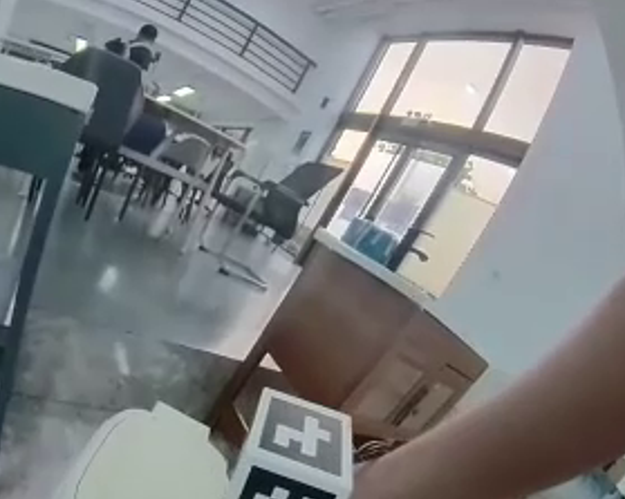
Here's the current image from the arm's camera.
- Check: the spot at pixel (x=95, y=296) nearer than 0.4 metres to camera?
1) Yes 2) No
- 2
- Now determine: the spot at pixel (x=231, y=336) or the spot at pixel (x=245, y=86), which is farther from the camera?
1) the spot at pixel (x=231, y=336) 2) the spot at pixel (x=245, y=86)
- 2
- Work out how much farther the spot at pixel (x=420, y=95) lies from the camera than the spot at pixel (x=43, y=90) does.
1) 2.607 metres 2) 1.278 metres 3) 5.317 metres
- 3
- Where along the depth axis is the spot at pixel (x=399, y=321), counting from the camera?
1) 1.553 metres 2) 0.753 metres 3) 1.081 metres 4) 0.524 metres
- 2
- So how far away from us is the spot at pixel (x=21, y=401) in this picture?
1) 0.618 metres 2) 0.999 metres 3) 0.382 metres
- 1
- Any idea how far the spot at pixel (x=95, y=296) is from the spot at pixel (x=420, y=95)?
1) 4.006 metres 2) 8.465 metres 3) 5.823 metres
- 3
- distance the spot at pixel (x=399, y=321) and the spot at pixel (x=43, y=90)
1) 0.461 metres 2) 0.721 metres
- 2
